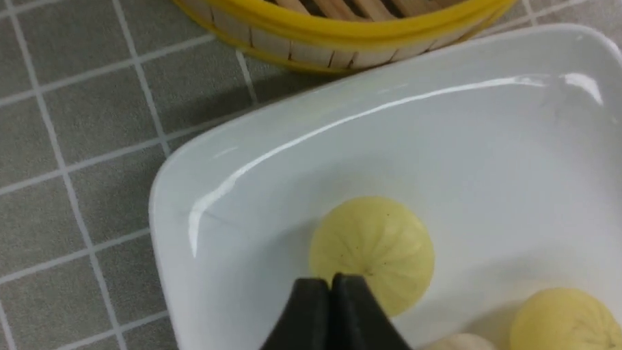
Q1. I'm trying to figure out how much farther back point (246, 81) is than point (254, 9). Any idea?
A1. 6 cm.

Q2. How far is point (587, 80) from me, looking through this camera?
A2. 31 cm.

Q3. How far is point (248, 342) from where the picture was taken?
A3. 29 cm.

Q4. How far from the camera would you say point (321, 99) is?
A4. 29 cm.

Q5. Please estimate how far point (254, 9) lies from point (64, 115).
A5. 12 cm.

